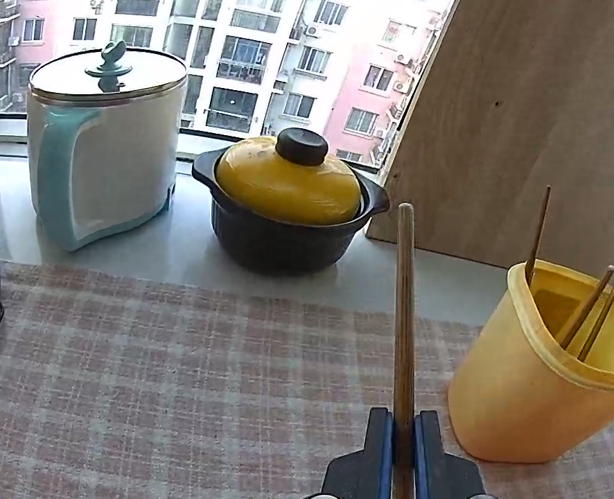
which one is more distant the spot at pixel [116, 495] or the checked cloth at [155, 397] the checked cloth at [155, 397]
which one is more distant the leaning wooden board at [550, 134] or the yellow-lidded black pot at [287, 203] the leaning wooden board
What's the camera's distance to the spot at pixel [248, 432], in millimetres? Looks like 286 millimetres.
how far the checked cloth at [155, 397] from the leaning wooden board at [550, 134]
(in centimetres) Roughly 50.6 centimetres.
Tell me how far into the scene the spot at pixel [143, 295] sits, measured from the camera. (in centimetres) The spot at pixel [143, 295] sits about 36.4 centimetres away.
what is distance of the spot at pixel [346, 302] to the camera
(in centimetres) 42.1 centimetres from the camera.
